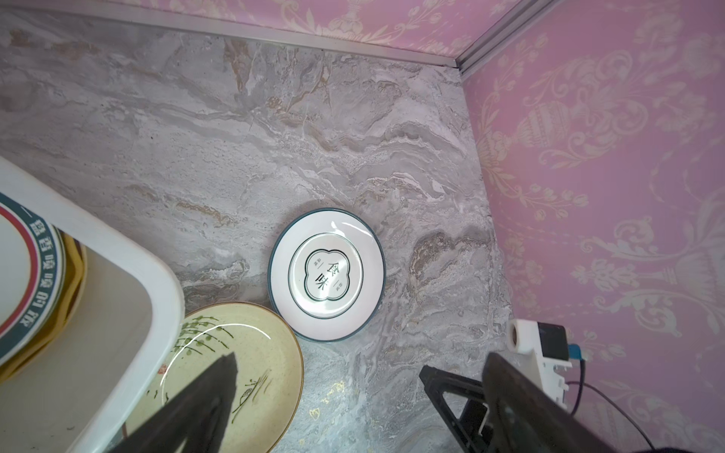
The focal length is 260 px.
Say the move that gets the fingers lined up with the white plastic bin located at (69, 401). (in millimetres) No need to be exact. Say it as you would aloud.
left by two hundred eighty-four millimetres, then down by one hundred seventy-three millimetres
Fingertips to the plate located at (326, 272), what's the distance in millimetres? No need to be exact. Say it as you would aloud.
two hundred ninety-two millimetres
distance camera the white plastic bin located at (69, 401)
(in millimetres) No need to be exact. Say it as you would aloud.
two hundred fifty-one millimetres
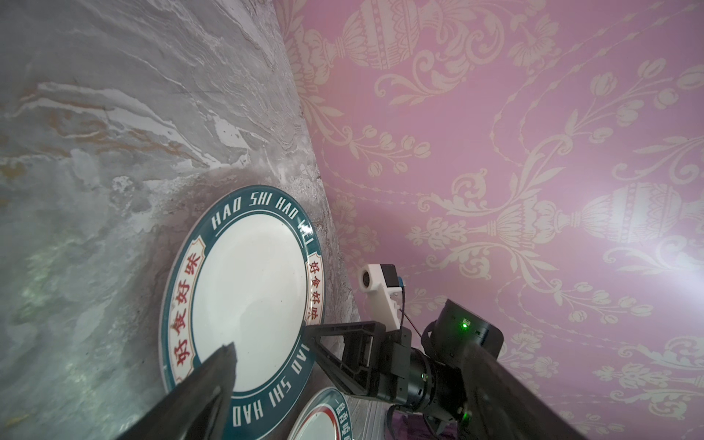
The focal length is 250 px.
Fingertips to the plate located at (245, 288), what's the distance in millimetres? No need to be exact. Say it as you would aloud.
one hundred thirty-eight millimetres
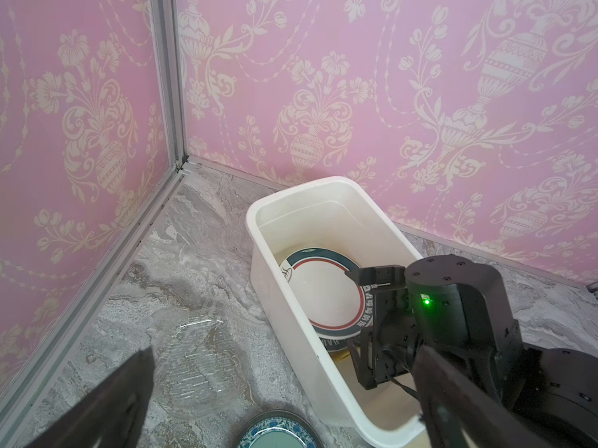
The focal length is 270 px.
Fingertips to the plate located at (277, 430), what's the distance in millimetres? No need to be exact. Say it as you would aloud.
three hundred ninety-three millimetres
